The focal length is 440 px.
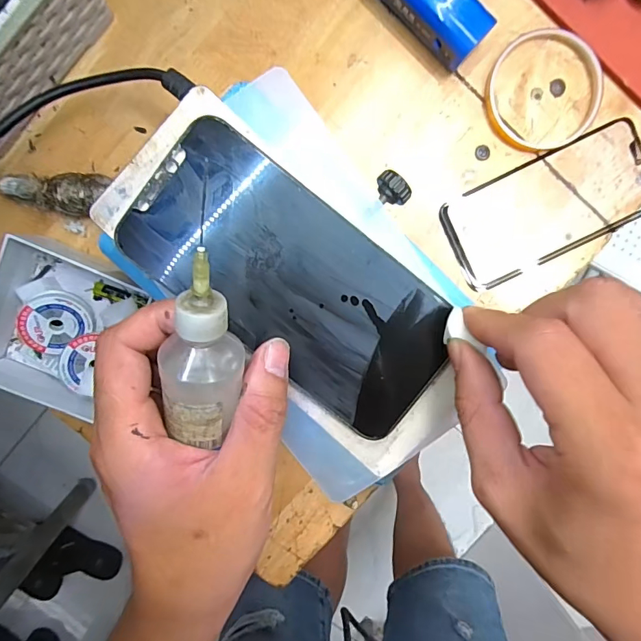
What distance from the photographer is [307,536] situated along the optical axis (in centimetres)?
37.0

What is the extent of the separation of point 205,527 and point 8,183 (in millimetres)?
275

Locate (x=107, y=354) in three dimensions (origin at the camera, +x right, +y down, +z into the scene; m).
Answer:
(-0.085, 0.014, 0.177)

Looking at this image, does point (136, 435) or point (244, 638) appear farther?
point (244, 638)

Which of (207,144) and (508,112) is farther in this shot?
(508,112)

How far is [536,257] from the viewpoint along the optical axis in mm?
341

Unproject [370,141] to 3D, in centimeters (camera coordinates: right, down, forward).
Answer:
(3.7, -13.2, 32.7)

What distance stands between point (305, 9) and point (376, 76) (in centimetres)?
6.8

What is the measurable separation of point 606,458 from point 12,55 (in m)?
0.357

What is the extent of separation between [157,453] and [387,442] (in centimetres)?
10.8

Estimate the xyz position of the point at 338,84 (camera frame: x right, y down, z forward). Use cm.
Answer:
(1.4, -17.2, 32.4)

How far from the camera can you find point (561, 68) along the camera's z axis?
32.5 centimetres

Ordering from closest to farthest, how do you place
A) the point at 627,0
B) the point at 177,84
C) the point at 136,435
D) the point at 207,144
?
1. the point at 136,435
2. the point at 207,144
3. the point at 177,84
4. the point at 627,0

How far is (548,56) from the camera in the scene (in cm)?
32.3

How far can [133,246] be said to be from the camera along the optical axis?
0.203 metres

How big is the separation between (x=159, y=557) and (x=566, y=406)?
0.524ft

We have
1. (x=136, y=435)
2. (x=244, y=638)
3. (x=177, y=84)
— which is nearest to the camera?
(x=136, y=435)

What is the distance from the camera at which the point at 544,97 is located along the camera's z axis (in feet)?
1.076

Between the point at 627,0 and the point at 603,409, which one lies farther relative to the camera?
the point at 627,0

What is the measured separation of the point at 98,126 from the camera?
0.321m

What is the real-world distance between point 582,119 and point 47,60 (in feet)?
1.232

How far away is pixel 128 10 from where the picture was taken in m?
0.311

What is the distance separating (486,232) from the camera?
0.340 meters
